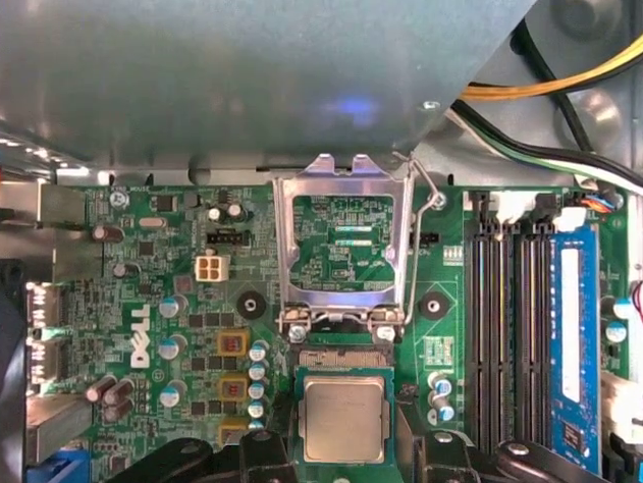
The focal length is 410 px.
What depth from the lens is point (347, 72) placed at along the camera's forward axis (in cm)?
8.3

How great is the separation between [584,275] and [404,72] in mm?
103

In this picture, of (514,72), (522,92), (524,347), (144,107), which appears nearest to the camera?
(144,107)

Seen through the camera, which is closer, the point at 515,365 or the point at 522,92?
the point at 522,92

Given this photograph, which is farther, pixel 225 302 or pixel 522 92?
pixel 225 302

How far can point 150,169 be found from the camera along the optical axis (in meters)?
0.178

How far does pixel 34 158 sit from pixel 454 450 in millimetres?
177

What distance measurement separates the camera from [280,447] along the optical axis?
10.4 cm

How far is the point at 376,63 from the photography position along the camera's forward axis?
79 mm

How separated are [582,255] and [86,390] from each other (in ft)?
0.652

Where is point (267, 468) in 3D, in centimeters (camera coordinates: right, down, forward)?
(-1.2, 5.1, 9.0)

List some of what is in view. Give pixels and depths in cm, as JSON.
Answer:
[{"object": "blue memory module", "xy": [572, 332], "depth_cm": 14.3}, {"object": "motherboard socket", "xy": [342, 357], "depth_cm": 15.6}, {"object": "cpu", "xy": [344, 421], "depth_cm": 14.7}]

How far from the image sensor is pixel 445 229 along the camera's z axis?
16.6 centimetres

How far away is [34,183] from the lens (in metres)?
0.142

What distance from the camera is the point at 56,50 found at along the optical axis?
0.243 ft

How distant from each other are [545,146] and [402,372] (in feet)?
0.382

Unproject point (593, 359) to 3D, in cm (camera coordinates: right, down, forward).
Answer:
(9.0, 3.9, 13.2)

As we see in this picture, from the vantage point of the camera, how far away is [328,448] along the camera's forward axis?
148 millimetres
